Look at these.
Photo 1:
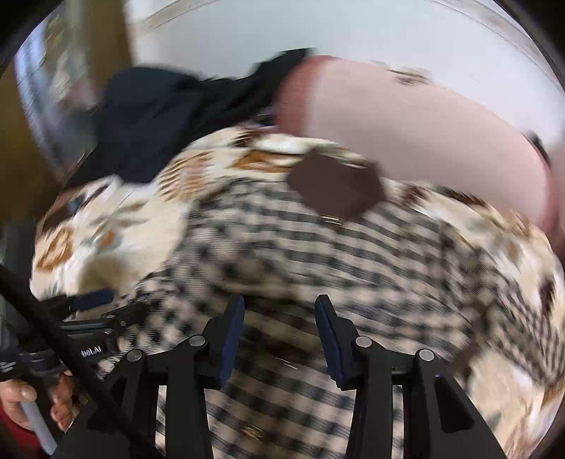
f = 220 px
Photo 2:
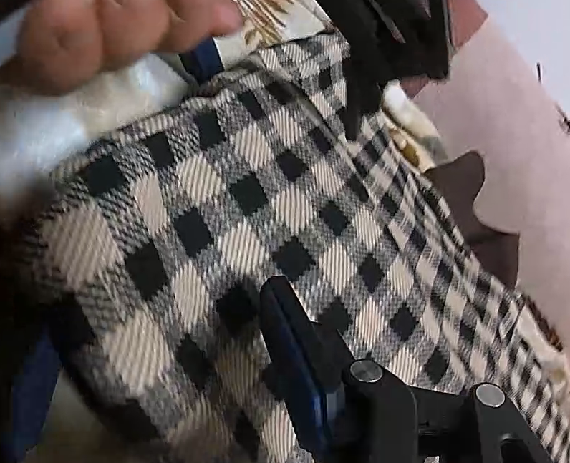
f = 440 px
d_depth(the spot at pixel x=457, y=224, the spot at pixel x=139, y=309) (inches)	11.4
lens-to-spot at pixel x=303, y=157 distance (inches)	7.2
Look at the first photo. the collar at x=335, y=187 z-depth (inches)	12.4
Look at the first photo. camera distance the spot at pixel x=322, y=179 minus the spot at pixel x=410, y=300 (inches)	4.5
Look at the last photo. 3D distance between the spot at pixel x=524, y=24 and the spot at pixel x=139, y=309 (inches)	31.3
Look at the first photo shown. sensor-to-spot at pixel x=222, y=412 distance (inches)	5.7
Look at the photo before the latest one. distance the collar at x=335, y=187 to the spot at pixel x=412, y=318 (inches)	8.4
